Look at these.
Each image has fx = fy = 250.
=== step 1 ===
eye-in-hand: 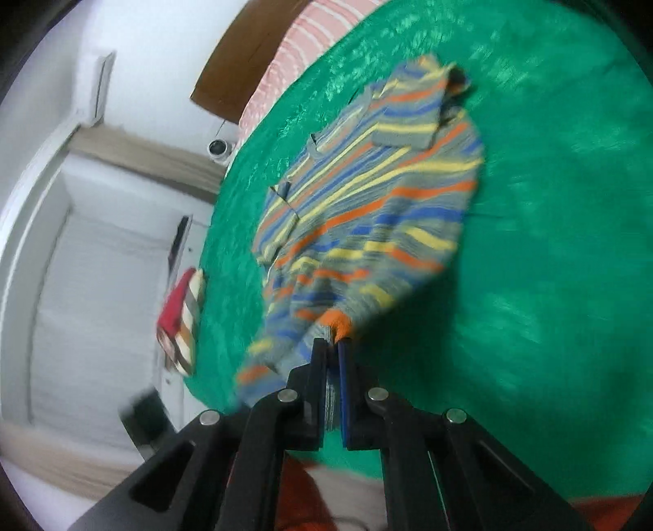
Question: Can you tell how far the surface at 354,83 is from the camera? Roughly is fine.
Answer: The surface at 354,83 appears at a camera distance of 414 mm.

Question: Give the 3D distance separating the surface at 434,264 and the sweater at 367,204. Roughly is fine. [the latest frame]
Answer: The Euclidean distance from the surface at 434,264 to the sweater at 367,204 measures 108 mm.

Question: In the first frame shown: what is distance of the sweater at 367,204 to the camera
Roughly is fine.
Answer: The image puts the sweater at 367,204 at a depth of 261 mm.

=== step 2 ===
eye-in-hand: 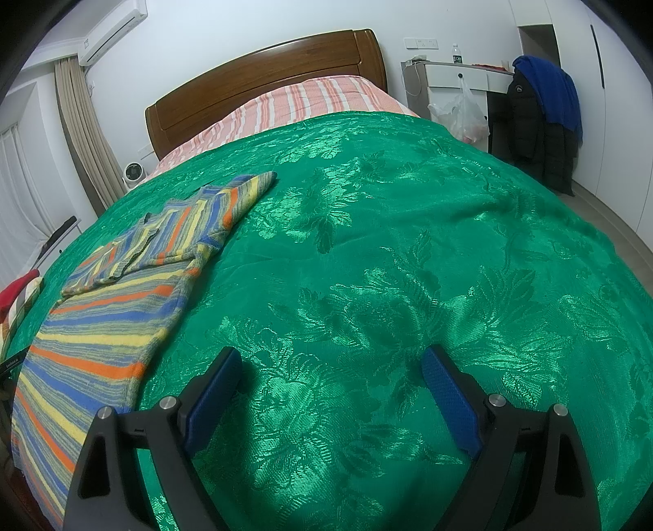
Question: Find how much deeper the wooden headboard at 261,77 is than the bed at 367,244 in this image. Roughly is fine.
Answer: Compared with the bed at 367,244, the wooden headboard at 261,77 is farther from the lens by 1093 mm.

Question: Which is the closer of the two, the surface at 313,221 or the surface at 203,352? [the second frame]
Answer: Between the surface at 313,221 and the surface at 203,352, the lens is nearest to the surface at 203,352.

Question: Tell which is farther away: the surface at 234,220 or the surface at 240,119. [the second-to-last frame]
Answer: In terms of distance to the camera, between the surface at 234,220 and the surface at 240,119 the larger belongs to the surface at 240,119.

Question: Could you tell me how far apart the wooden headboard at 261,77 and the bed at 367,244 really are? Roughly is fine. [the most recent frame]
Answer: The straight-line distance between the wooden headboard at 261,77 and the bed at 367,244 is 1802 mm.

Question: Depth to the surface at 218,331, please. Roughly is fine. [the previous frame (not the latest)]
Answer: The surface at 218,331 sits 562 mm from the camera.

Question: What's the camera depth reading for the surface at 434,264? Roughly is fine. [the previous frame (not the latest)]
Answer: The range from the camera to the surface at 434,264 is 190 mm.

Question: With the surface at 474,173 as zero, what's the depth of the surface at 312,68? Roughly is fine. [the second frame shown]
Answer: The surface at 312,68 is more remote from the camera than the surface at 474,173 by 1004 mm.

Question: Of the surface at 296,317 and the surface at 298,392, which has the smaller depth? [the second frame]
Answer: Comparing the surface at 296,317 and the surface at 298,392, the smaller distance from the camera belongs to the surface at 298,392.

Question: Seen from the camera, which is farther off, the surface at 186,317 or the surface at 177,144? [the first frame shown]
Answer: Of the surface at 186,317 and the surface at 177,144, the one farther from the camera is the surface at 177,144.

